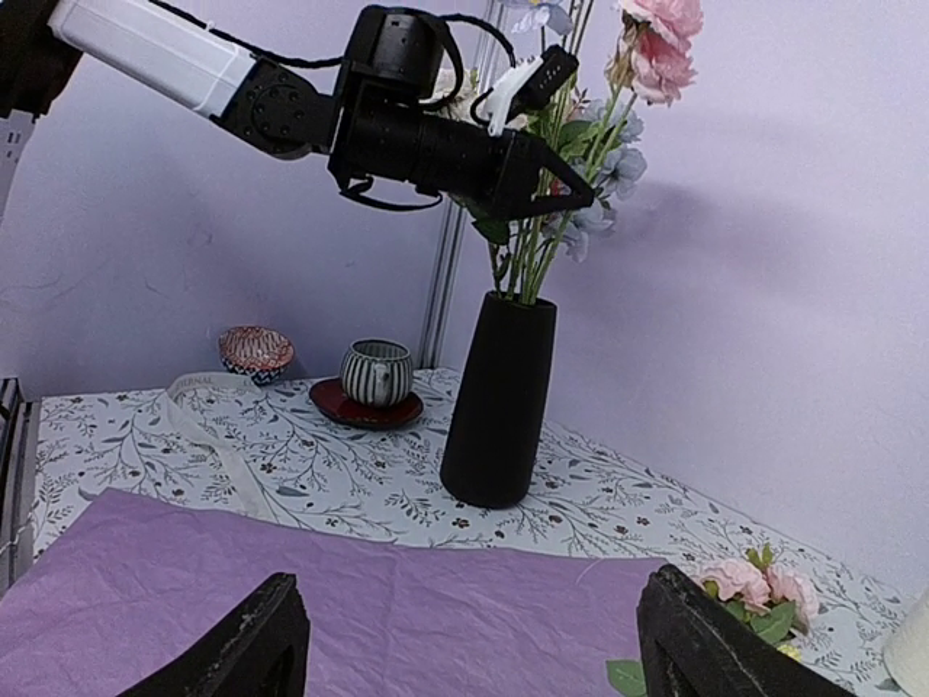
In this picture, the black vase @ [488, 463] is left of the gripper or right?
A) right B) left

A

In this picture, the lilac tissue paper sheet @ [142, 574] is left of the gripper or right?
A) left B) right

A

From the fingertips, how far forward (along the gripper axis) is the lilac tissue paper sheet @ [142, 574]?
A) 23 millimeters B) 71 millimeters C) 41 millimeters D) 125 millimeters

D

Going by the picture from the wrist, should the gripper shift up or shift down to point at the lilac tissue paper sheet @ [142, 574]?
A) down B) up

A

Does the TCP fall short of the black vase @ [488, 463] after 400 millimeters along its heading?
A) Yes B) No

B

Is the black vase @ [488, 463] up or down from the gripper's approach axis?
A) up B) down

B

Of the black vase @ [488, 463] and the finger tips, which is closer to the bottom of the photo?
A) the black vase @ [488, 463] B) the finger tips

B

